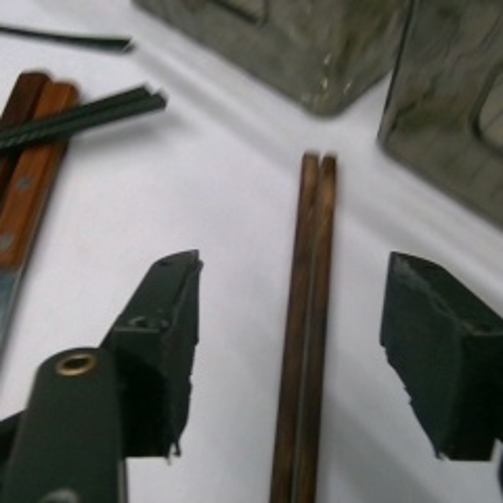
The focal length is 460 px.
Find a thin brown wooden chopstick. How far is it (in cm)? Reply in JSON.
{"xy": [298, 428], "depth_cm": 13.6}
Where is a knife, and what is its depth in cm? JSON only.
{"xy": [11, 239], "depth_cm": 17.1}
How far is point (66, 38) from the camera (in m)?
0.246
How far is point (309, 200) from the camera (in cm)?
17.5
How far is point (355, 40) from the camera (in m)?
0.173
